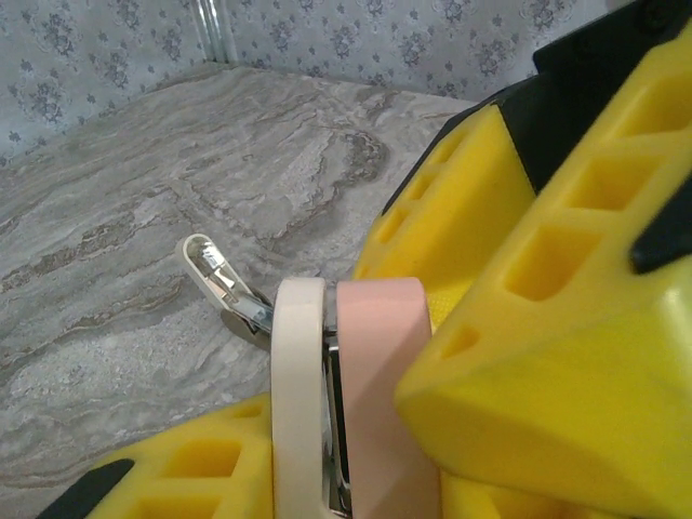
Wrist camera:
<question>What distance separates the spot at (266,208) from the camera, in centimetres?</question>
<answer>41 cm</answer>
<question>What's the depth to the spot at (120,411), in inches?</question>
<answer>11 in</answer>
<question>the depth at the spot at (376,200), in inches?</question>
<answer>16 in</answer>
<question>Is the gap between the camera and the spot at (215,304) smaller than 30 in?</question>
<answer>yes</answer>
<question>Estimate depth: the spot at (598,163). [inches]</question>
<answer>2 in</answer>
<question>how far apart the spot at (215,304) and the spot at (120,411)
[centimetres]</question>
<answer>9 cm</answer>
